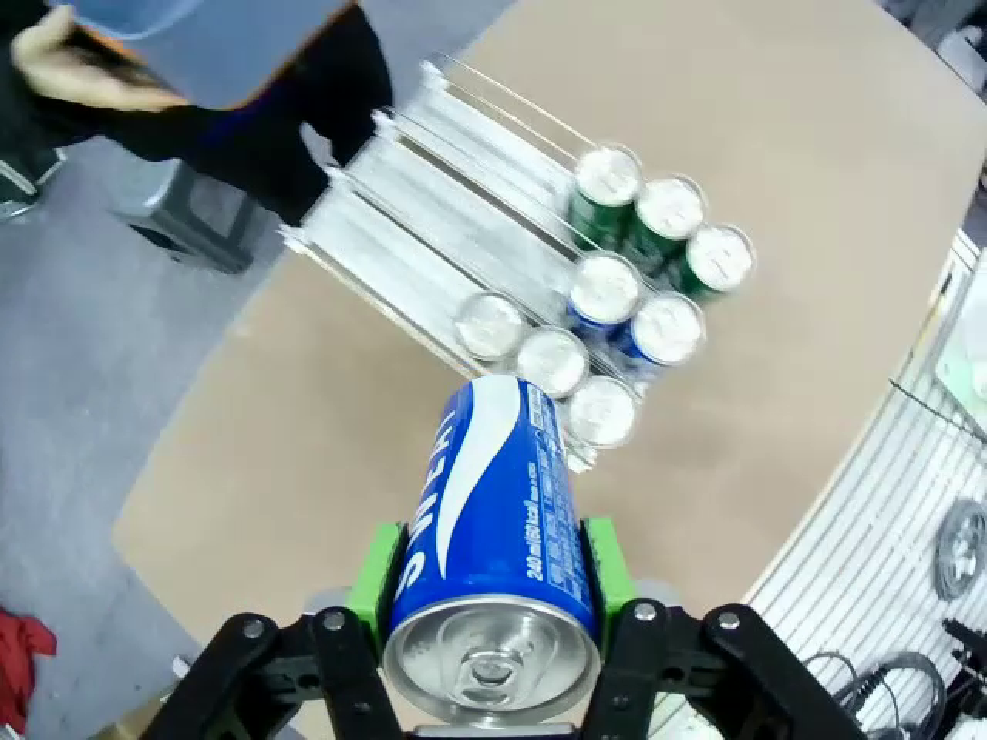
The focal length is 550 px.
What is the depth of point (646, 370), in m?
0.425
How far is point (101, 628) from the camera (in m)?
1.440
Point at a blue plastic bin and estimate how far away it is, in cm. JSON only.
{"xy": [218, 53], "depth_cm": 24.7}
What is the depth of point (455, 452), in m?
0.162
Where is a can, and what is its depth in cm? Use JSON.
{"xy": [495, 628], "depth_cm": 10.6}
